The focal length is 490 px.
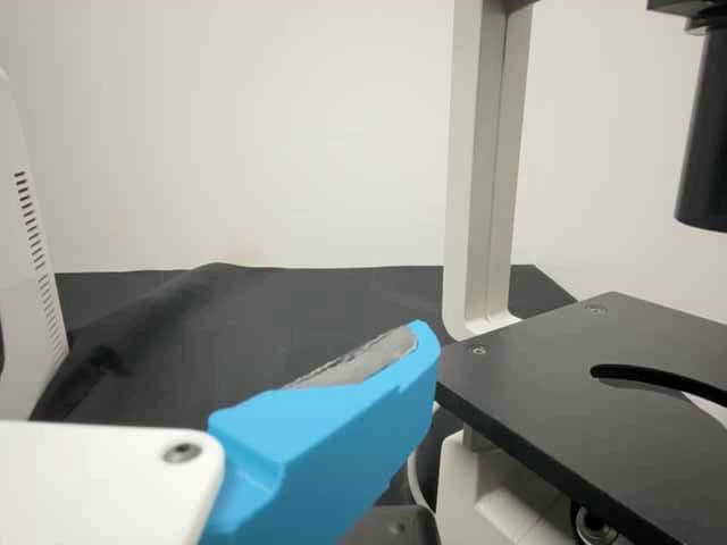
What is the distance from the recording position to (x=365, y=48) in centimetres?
88.7

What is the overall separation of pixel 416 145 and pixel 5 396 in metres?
0.731

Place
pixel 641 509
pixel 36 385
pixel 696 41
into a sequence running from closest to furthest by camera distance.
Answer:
pixel 641 509
pixel 36 385
pixel 696 41

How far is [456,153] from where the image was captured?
0.964 feet

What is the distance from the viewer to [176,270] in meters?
1.018

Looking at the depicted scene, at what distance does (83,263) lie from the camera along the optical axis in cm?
102.6

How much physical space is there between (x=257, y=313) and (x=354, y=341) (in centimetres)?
18.2

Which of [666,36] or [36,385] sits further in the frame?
[666,36]

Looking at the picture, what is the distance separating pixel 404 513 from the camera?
23.5 centimetres

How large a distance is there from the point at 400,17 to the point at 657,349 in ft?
2.570

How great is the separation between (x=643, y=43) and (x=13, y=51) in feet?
3.675

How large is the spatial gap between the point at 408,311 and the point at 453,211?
48.2 cm

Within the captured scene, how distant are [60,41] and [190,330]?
2.031 feet

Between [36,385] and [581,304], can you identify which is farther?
[36,385]

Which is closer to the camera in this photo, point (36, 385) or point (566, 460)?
point (566, 460)

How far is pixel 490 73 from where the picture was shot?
27.4 centimetres

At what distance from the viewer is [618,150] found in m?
0.912

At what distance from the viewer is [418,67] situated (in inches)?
35.16

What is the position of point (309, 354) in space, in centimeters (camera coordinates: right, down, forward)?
(-7.1, 10.9, 64.2)

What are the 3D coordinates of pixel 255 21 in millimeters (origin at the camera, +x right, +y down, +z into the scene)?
(-193, -442, 881)

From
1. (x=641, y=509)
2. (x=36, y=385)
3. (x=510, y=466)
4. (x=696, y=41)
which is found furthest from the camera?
(x=696, y=41)

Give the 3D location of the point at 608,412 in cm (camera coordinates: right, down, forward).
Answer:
(10.1, 5.9, 20.8)

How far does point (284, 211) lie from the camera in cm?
98.0
